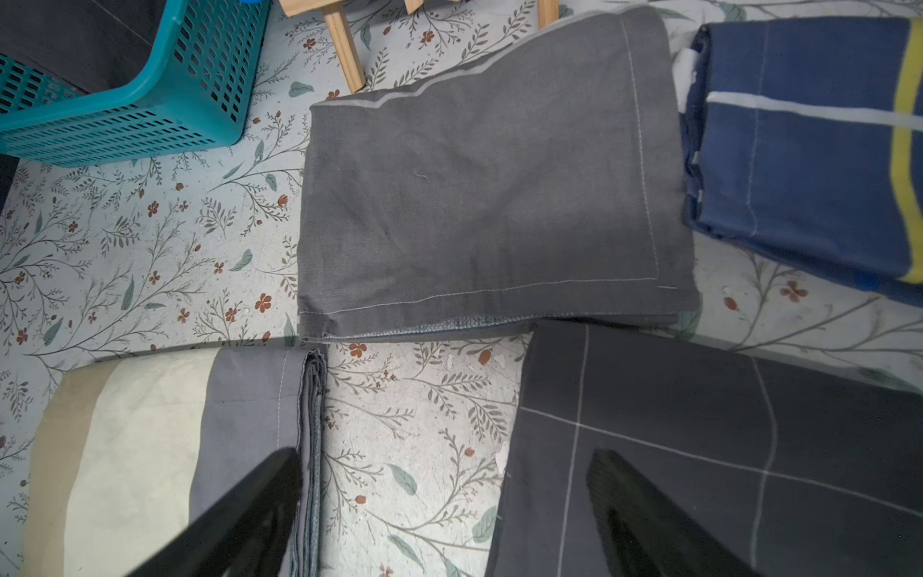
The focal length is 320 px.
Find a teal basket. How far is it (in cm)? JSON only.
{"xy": [178, 109], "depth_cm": 28.8}
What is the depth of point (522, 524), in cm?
19.2
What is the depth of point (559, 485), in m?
0.188
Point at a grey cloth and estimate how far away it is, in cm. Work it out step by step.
Pixel: (492, 203)
Opposite edges: (304, 186), (682, 161)
Apparent size = √((682 − 304)² + (186 − 161)²) = 379 px
Physical size ≈ 27.9 cm
Distance = focal length × physical size / apparent size = 320 × 27.9 / 379 = 23.6 cm
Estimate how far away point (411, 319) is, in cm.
23.0
